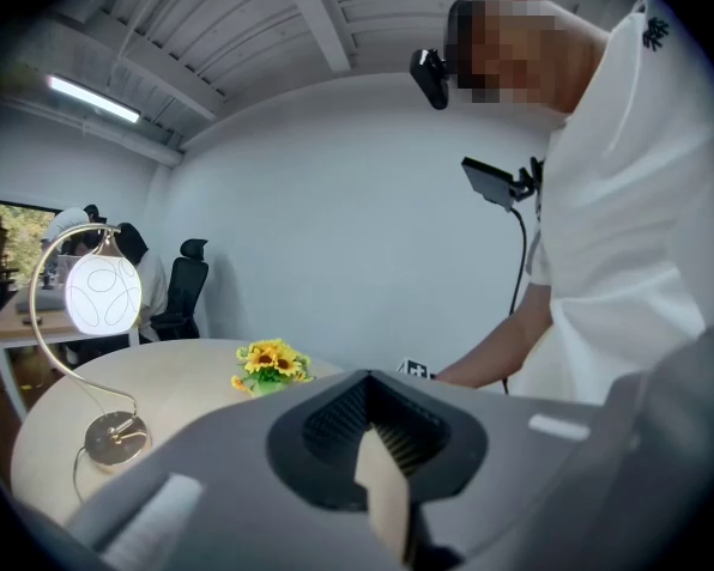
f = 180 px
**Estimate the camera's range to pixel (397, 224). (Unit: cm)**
Roughly 93.0 centimeters.

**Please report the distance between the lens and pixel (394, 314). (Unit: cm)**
The camera is 95.0 centimeters from pixel (394, 314).

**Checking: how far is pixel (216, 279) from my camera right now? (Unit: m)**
Estimated at 1.347 meters.

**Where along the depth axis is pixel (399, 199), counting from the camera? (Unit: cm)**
92.0 centimeters, roughly.

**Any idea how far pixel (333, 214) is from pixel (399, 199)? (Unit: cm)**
~39.2 centimeters

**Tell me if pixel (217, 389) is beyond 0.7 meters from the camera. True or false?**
False.

